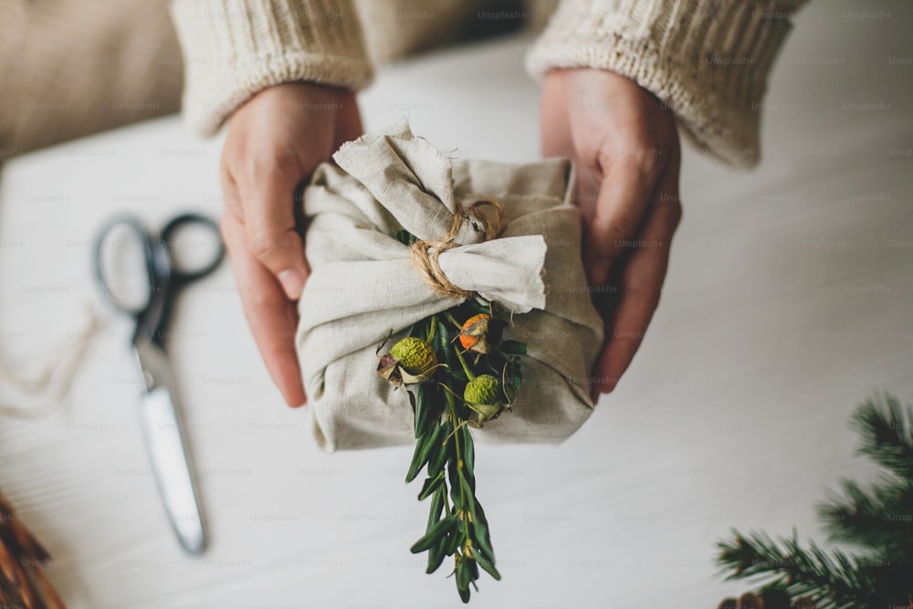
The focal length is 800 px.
As the crow flies, the scissors near [158, 362] to the linen wrapped gift near [403, 295] is 22.6 centimetres.
As the crow flies, the point at [537, 356] to the point at [67, 258] is 37.4 centimetres.
As the crow flies, the point at [497, 129] to the point at [740, 240] is 19.4 centimetres.
The camera is separated from the point at [537, 356] by 37.5 centimetres.
The z-distance from the camera to the scissors is 51.2 centimetres.
Of the linen wrapped gift and the point at [67, 258], the more distant from the viewpoint is the point at [67, 258].
Measured from the camera, the point at [497, 129] is 60.2 centimetres away.
From where the picture was taken, the point at [740, 240] is about 54.9 centimetres away.
